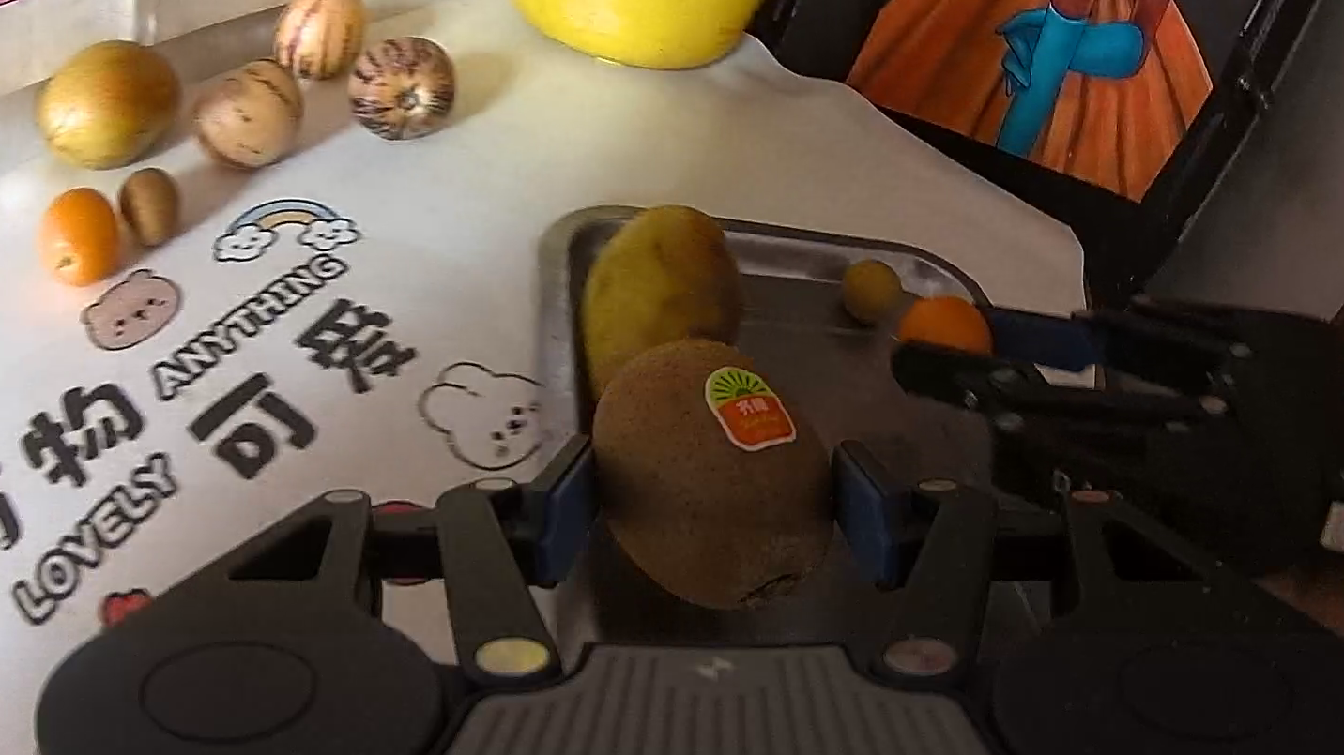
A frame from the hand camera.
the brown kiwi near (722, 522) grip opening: 57 millimeters
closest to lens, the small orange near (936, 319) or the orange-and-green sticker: the orange-and-green sticker
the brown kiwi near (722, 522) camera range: 124 millimeters
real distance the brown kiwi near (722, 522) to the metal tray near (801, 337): 159 millimeters
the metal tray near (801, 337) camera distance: 278 millimeters
